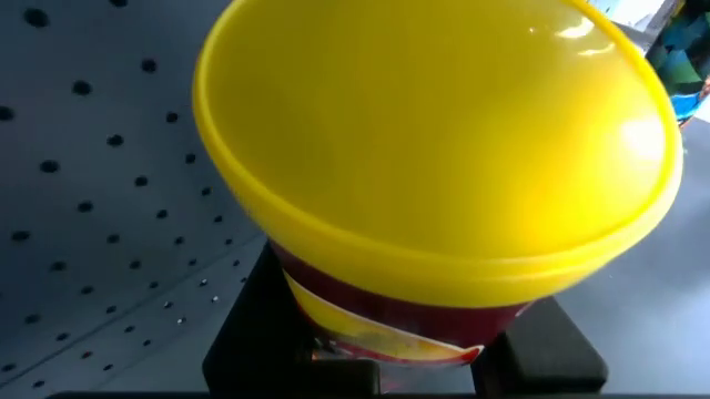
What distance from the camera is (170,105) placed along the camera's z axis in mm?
179

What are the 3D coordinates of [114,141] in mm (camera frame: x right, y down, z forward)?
(-114, -31, 171)

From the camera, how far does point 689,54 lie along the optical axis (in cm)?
30.9

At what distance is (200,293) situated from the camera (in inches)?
10.17

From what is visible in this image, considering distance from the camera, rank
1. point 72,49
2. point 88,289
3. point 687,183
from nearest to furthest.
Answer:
point 72,49 → point 88,289 → point 687,183

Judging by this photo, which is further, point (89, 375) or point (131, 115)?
point (89, 375)

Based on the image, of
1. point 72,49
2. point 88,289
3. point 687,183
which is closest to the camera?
point 72,49

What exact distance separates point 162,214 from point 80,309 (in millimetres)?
71

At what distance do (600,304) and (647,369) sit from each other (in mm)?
48

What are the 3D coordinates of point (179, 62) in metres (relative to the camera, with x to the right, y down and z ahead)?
(-0.083, -0.069, 0.171)

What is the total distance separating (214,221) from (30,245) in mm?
91

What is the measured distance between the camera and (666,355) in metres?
0.24

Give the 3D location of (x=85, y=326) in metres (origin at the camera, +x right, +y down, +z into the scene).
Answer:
(-0.159, 0.071, 0.214)

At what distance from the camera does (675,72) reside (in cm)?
32.1

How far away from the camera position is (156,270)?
0.738 feet

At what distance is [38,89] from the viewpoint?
14.4 cm

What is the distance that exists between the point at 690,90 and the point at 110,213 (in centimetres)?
46.6

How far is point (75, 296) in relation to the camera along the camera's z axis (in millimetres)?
200

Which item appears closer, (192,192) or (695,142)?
(192,192)

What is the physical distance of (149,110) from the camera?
17.4 centimetres

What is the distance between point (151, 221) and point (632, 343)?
0.33 meters

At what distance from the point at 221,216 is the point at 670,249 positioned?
0.36 m
